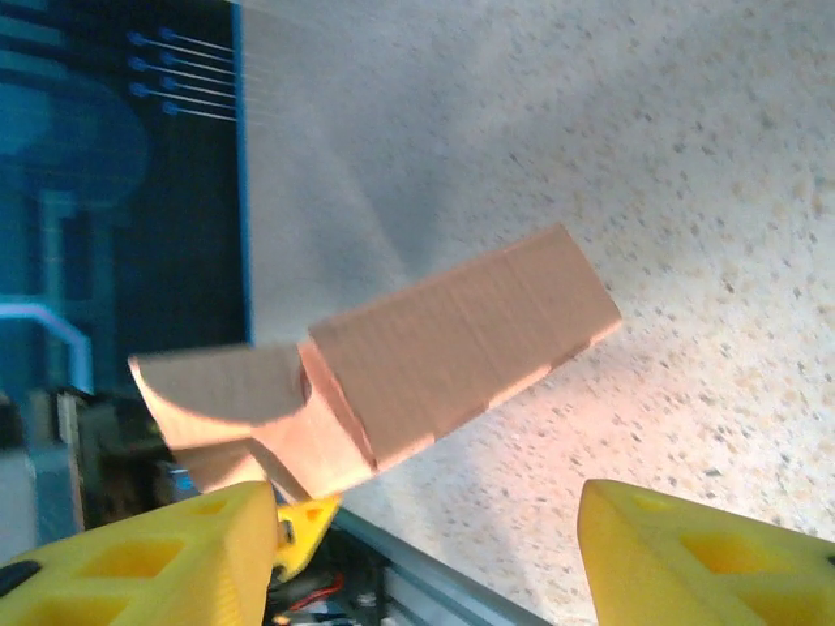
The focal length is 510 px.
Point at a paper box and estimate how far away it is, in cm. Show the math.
Pixel: (315, 416)
Endpoints: (364, 306), (410, 456)
Span in the image = sqrt((410 - 364)^2 + (456 - 306)^2) = 157 px
Physical span: about 4.1 cm
Distance from the camera = focal length * physical span / span in the image = 510 * 4.1 / 157 = 13.3 cm
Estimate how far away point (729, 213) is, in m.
0.191
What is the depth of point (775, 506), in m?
0.180
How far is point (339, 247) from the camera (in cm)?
47.4
